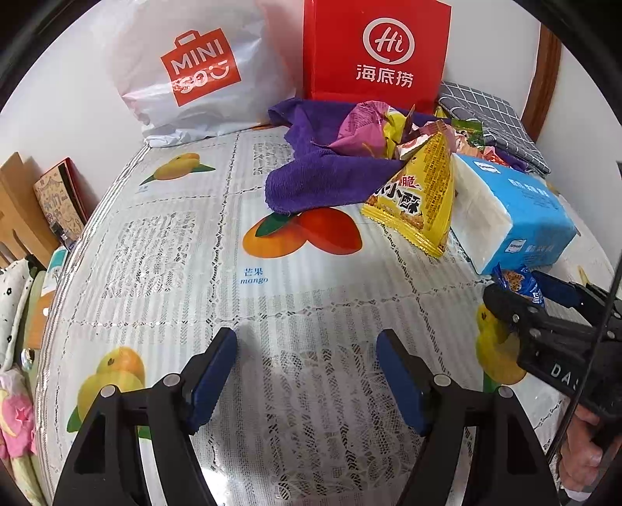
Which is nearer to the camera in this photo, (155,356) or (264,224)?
(155,356)

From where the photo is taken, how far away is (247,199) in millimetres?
188

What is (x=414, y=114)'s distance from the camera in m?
0.300

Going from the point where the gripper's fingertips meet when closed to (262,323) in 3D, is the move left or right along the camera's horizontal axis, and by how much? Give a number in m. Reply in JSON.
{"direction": "left", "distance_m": 0.023}

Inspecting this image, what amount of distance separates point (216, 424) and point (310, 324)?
7.2 centimetres

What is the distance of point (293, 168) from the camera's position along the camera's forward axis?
16.5 cm

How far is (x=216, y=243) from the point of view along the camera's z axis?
158 mm

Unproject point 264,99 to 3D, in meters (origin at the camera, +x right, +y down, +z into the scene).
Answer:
(-0.057, -0.234, 0.264)

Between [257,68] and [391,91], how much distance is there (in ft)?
0.686

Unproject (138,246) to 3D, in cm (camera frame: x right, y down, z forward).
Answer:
(-13.3, -1.9, 15.6)

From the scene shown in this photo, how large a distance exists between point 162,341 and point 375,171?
188mm

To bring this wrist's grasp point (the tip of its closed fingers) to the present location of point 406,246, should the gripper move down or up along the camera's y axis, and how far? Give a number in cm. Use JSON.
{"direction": "up", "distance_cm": 5.2}

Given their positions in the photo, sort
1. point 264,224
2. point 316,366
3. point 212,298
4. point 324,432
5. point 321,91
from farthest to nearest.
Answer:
point 321,91 → point 264,224 → point 212,298 → point 316,366 → point 324,432

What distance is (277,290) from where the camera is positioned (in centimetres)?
13.7

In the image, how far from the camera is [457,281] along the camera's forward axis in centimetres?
14.5

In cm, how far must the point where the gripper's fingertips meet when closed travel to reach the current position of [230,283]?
5.3

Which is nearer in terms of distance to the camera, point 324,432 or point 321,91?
point 324,432

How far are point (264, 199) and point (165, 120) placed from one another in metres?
0.225

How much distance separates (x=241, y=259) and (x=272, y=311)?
43mm

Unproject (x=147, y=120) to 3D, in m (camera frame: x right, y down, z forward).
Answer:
(-0.226, -0.215, 0.235)

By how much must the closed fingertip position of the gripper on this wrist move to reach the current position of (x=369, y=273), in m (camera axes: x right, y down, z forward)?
(0.040, -0.032, 0.016)

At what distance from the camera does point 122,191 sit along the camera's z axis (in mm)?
207

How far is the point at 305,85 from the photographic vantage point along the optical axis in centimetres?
29.8

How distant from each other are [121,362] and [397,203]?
0.691ft

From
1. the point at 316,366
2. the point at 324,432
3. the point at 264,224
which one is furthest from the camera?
the point at 264,224

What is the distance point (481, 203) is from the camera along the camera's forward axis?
0.134 meters

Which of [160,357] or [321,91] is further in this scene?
[321,91]
